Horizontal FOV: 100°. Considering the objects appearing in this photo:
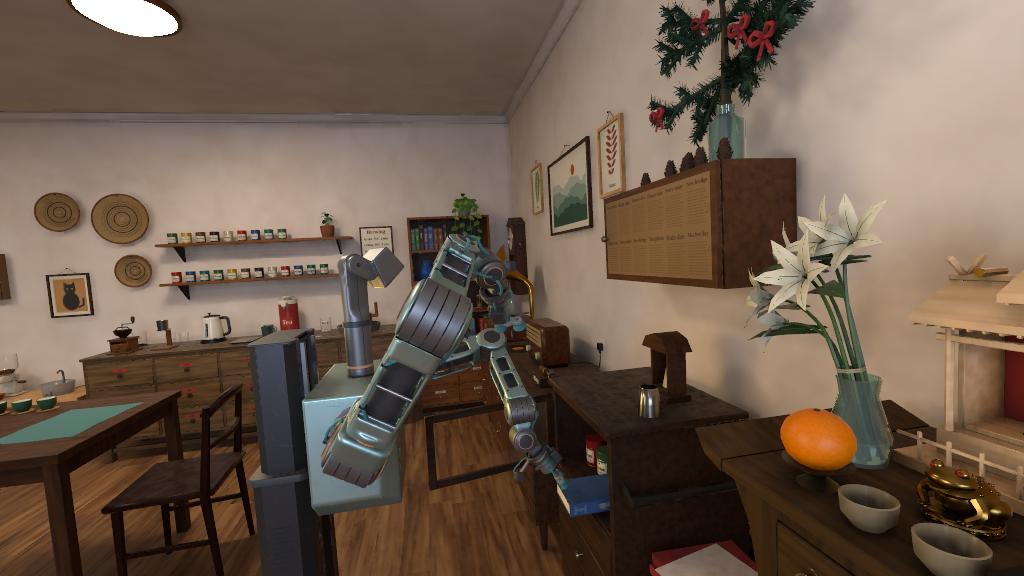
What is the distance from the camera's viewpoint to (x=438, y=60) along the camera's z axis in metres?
2.927

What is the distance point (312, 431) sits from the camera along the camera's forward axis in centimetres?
87.9

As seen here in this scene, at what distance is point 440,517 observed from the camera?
2310mm

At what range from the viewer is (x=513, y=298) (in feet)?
14.061

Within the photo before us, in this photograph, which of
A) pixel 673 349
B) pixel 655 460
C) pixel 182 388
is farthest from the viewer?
pixel 182 388

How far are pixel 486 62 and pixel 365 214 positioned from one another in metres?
1.753

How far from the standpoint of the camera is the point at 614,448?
1.115 metres

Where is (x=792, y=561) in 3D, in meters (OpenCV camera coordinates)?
(0.369, 0.360, 0.573)

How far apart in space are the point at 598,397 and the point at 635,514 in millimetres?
340

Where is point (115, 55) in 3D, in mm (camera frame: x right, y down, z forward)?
(-2387, -1400, 2622)

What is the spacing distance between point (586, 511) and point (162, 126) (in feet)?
14.402

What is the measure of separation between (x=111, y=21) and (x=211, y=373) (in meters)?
2.299

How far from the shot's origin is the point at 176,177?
12.004 ft

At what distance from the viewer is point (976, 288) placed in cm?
59.3

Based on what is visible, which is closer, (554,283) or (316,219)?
(554,283)

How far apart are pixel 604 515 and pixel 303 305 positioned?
3456 millimetres

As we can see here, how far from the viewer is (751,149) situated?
117.1 centimetres

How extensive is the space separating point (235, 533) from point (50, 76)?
123.62 inches

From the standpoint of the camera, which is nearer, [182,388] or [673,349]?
[673,349]

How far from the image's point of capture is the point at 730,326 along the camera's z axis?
1301 mm

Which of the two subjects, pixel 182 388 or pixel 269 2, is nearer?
pixel 269 2

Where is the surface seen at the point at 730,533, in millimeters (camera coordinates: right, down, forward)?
(601, 676, 1198)

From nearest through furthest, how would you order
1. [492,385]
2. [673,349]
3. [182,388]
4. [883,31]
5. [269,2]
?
[883,31] < [673,349] < [269,2] < [492,385] < [182,388]
